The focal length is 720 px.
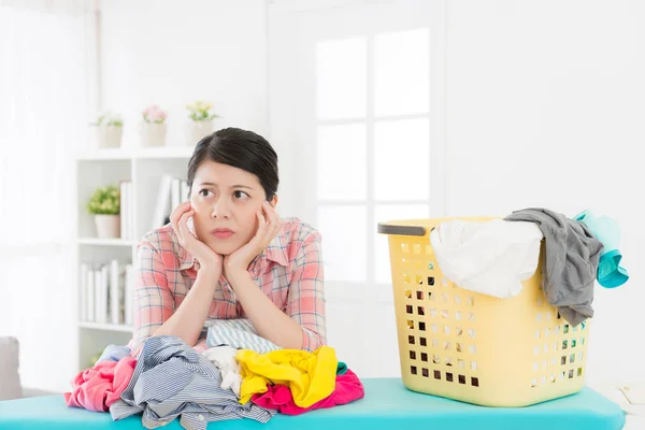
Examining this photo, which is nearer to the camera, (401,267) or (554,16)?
(401,267)

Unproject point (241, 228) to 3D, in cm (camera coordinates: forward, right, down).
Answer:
(159, -18, 3)

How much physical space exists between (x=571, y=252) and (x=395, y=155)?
2.03m

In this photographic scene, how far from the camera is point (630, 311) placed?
2.69 m

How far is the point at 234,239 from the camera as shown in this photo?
1.61 metres

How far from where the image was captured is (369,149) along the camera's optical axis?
325 centimetres

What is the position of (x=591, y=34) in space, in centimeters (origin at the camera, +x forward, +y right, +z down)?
(274, 102, -68)

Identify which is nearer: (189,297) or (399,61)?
(189,297)

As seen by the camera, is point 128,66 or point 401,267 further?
point 128,66

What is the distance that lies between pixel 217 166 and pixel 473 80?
1.71 metres

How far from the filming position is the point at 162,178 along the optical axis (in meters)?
3.41

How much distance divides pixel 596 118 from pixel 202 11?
1.99 metres

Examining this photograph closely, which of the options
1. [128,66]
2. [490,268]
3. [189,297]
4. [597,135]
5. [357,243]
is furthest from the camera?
[128,66]

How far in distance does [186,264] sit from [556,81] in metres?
1.78

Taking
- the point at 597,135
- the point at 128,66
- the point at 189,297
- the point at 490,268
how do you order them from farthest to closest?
the point at 128,66 > the point at 597,135 > the point at 189,297 > the point at 490,268

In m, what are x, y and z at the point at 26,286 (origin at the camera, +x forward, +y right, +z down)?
(3.74, -1.53, 0.37)

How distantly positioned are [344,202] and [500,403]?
2147 mm

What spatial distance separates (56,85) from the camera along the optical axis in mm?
3830

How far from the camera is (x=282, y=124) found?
3396mm

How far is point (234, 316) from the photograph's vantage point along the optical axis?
171cm

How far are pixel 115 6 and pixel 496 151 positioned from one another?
227 centimetres

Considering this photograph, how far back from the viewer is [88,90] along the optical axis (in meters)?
3.98

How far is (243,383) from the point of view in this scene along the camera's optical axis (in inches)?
46.8
